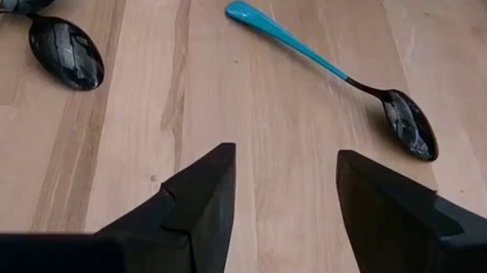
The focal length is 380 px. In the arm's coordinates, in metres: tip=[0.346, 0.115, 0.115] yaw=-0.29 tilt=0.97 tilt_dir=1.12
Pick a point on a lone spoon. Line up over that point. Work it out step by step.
Lone spoon: at (346, 79)
Going straight down, the gripper lands at: (220, 245)
Offset right in the image: about 0.090 m
Offset up in the image: about 0.123 m
Image right, in the arm's axes = (cos(yaw), sin(yaw)) = (cos(-0.29), sin(-0.29)) = (0.958, -0.286)
Image up, in the arm's axes = (-sin(yaw), cos(yaw)) = (0.286, 0.958)
Move = offset right * image right + offset up * image up = 0.090 * (0.958, -0.286) + 0.123 * (0.286, 0.958) = (0.121, 0.092) m
Target = tip + move = (0.346, 0.115) + (0.121, 0.092) = (0.467, 0.207) m
Distance to move = sqrt(0.121^2 + 0.092^2) = 0.152 m
Already lined up (within 0.02 m)? 0.152 >= 0.02, so no
